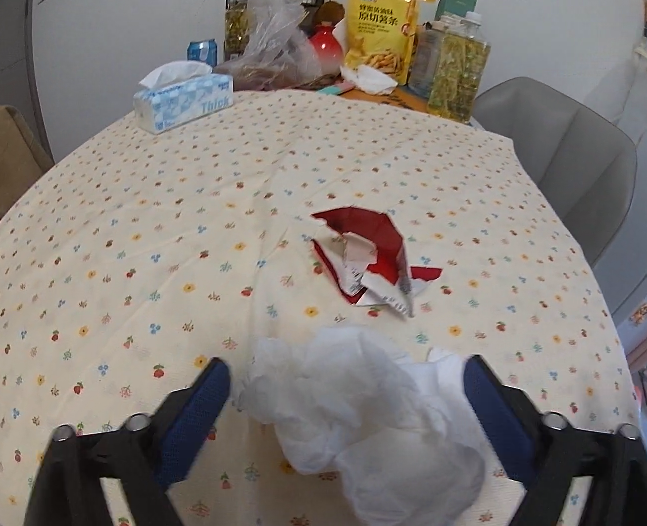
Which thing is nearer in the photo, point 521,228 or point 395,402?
point 395,402

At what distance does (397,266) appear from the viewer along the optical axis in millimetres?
174

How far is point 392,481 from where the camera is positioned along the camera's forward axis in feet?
0.29

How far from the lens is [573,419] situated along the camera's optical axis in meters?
0.12

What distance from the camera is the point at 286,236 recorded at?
0.700 ft

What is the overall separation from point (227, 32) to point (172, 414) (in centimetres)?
79.4

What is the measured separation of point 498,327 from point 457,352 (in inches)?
1.62

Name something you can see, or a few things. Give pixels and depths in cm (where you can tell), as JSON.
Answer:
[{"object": "tissue box", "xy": [182, 100], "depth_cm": 34.6}, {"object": "yellow snack bag", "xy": [385, 33], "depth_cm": 55.5}, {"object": "crumpled white tissue", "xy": [370, 419], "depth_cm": 10.4}, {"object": "clear plastic bag", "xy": [271, 43]}, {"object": "flowered tablecloth", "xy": [147, 236], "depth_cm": 20.5}]

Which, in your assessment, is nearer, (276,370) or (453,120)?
(276,370)

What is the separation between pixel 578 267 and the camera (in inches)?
9.07

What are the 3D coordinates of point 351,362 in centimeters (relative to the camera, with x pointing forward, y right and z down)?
(12.0, 1.1, 4.0)

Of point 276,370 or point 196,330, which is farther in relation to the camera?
point 196,330

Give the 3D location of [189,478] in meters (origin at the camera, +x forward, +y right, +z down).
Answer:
(0.100, -0.062, 0.094)

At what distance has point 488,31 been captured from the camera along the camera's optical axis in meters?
0.63

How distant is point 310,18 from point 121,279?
31.67 inches

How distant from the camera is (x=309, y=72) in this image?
530mm

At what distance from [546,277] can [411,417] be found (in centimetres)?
20.2

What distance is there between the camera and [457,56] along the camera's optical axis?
40.2 centimetres
